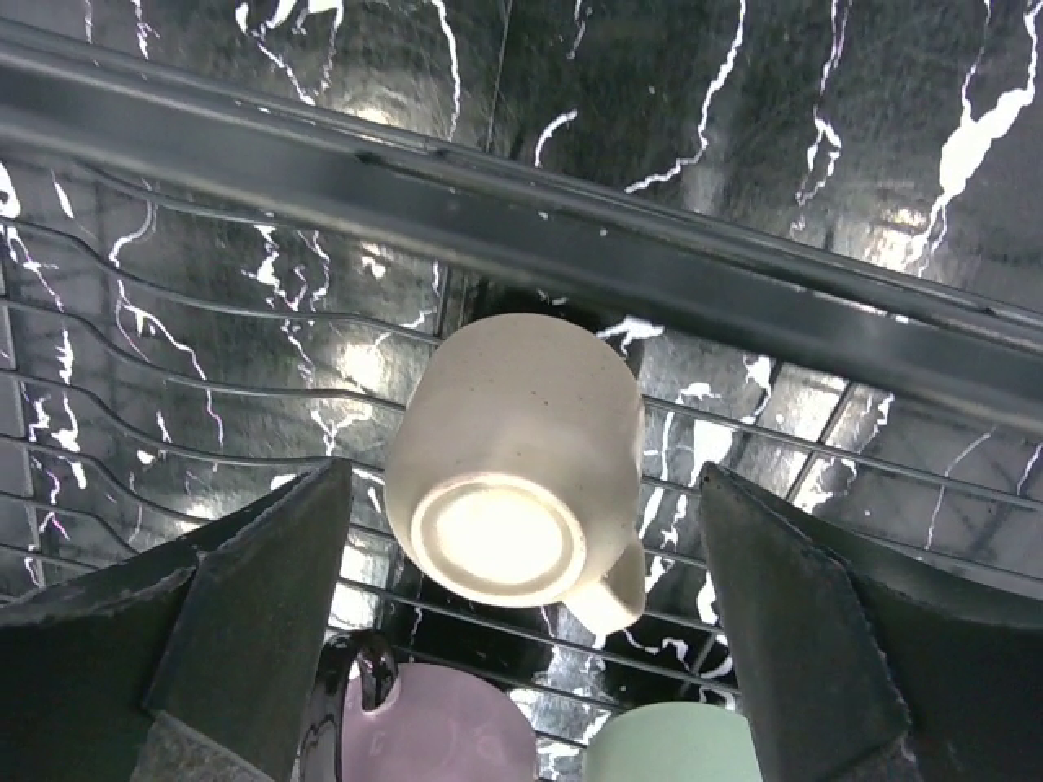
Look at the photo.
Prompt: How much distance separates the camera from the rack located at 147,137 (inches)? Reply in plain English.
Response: The camera is separated from the rack located at 147,137 by 7 inches.

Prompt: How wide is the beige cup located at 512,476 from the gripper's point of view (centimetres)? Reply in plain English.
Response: The beige cup located at 512,476 is roughly 6 centimetres across.

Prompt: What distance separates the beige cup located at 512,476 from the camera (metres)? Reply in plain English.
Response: Along the camera's viewing axis, the beige cup located at 512,476 is 0.13 metres out.

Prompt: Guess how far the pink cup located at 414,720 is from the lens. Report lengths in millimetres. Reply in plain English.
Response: The pink cup located at 414,720 is at a depth of 233 millimetres.

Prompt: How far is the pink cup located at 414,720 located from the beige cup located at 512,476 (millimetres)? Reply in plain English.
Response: The distance of the pink cup located at 414,720 from the beige cup located at 512,476 is about 150 millimetres.

